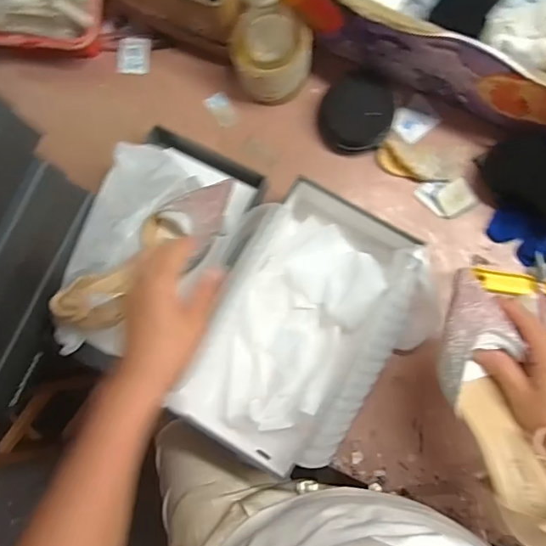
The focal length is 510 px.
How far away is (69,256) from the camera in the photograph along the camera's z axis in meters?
0.584

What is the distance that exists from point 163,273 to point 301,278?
20.2 cm

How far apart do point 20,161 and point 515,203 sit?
0.540 m

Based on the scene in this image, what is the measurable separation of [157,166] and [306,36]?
22.6 centimetres

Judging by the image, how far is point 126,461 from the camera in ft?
1.229

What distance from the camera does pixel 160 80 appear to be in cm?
69.0

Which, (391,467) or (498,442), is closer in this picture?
(498,442)

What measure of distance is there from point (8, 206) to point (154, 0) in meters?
0.319

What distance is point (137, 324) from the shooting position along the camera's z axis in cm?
39.7

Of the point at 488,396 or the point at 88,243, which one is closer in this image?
the point at 488,396

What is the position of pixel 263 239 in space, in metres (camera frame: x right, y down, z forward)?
(-0.011, -0.036, 0.556)

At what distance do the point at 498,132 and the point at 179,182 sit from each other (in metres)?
0.382

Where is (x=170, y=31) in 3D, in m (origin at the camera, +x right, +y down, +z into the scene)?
(-0.132, -0.308, 0.662)

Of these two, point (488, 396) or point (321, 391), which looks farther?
point (321, 391)

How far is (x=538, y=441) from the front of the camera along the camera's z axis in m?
0.424

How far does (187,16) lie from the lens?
62.2cm

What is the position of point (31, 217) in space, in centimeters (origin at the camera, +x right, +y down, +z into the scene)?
(-23.5, -5.3, 49.0)

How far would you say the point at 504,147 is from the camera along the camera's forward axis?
1.987ft

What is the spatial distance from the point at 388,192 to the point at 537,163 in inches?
6.52

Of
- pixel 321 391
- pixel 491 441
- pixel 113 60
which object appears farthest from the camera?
pixel 113 60

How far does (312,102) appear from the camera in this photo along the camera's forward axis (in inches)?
26.22

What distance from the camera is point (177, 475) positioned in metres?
0.610

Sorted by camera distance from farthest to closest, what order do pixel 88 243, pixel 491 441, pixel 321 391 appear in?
pixel 88 243, pixel 321 391, pixel 491 441
